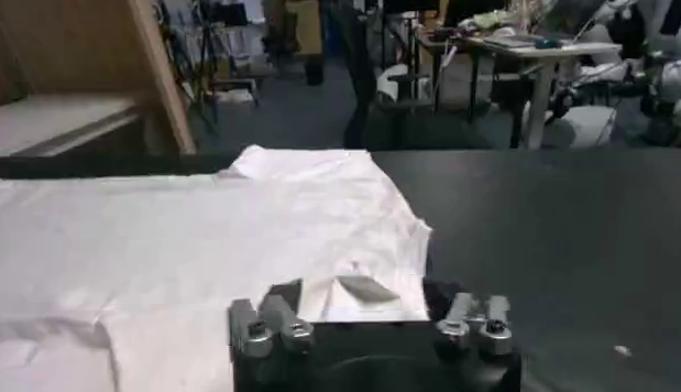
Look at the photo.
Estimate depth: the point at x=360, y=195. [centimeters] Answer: 41.6 cm
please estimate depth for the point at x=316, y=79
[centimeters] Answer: 556.7 cm
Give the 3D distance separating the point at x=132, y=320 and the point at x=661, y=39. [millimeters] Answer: 2000 mm
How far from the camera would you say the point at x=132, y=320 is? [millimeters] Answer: 258 mm
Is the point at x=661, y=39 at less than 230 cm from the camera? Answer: yes
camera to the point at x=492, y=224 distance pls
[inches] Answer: 13.9 in
